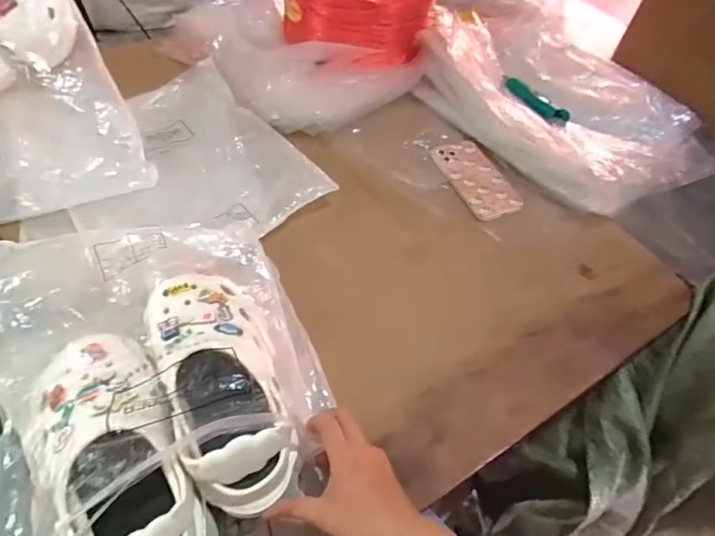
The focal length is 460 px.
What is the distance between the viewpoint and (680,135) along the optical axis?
729 millimetres

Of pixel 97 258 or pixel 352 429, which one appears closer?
pixel 352 429

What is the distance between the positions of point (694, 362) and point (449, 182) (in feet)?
1.274

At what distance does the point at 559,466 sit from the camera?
637 millimetres

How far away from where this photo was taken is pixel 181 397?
40.2cm

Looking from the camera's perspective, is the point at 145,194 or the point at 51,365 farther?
the point at 145,194

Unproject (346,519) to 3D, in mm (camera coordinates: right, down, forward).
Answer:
(-9, 207, 378)

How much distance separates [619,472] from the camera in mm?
583

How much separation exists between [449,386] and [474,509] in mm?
493

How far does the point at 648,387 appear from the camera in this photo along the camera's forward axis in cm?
60.2

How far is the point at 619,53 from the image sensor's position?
1822mm

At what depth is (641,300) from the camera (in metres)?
0.590

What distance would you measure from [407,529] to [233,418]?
16.8cm

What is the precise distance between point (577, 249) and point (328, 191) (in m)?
0.361

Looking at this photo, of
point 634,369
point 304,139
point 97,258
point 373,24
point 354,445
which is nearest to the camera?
point 354,445

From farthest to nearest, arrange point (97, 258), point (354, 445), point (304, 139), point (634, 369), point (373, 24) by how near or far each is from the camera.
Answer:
1. point (373, 24)
2. point (304, 139)
3. point (634, 369)
4. point (97, 258)
5. point (354, 445)

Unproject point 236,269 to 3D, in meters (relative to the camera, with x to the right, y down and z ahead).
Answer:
(-0.147, 0.002, 0.558)

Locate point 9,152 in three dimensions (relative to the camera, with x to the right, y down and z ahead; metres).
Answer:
(-0.474, -0.158, 0.624)

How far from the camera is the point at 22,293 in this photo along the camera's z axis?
468 mm

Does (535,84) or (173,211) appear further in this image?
(535,84)

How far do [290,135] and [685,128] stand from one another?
62.8 centimetres

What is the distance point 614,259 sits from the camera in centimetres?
60.7
